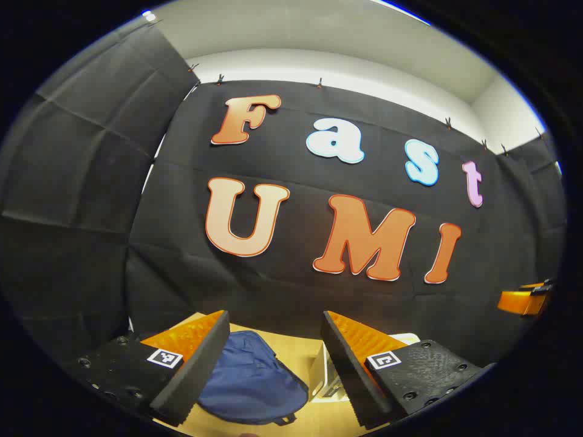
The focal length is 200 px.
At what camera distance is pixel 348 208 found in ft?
2.252

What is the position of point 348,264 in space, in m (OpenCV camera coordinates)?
(0.214, 0.195, 0.685)

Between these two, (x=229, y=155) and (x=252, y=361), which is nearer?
(x=252, y=361)

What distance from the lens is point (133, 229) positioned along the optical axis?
25.94 inches

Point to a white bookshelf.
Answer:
(325,379)

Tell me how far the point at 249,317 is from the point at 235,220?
46.7cm

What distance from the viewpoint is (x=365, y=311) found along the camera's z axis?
0.677 m

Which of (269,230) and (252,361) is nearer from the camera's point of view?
(252,361)

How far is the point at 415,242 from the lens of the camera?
65.8 cm

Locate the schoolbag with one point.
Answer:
[251, 379]

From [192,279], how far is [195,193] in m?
0.401

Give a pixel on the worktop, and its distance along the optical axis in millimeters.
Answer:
[306, 355], 574 millimeters

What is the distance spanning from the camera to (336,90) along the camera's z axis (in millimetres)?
752

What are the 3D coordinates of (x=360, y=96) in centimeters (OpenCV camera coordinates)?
(35.9, -68.4, 74.5)

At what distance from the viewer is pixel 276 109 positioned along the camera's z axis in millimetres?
742

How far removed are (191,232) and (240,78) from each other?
983 millimetres

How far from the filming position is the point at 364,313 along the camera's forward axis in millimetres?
676

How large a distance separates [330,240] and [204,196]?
514 millimetres

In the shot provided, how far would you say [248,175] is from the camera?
0.704 m
